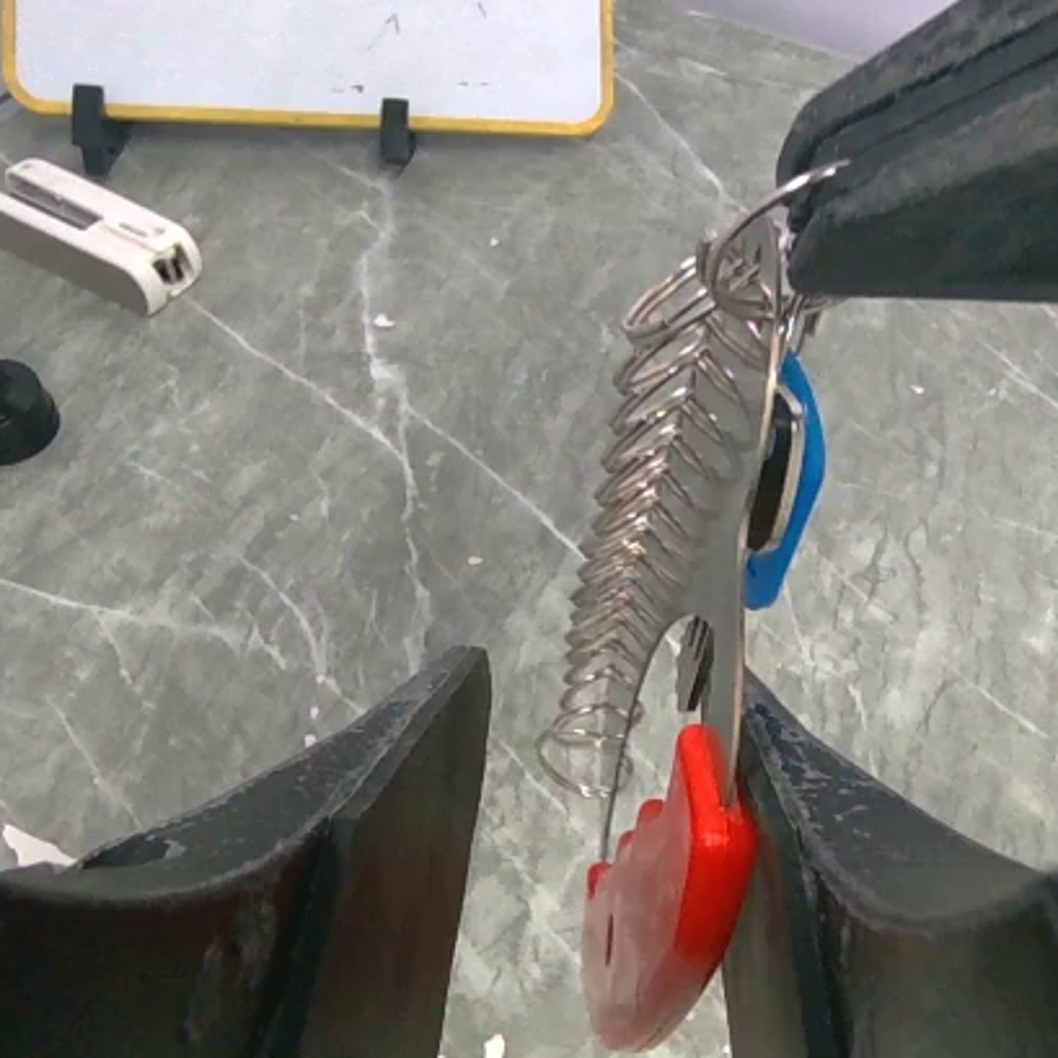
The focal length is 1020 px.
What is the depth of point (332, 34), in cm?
51.0
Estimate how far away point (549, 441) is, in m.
0.437
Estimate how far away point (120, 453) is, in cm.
41.5
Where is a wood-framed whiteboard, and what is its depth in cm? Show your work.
Position in the image: (203, 24)
Endpoints: (3, 32), (611, 32)
Size in the image = 611 - 3 = 608 px
True size ~ 29.9 cm
Depth = focal length * true size / size in the image = 1020 * 29.9 / 608 = 50.2 cm
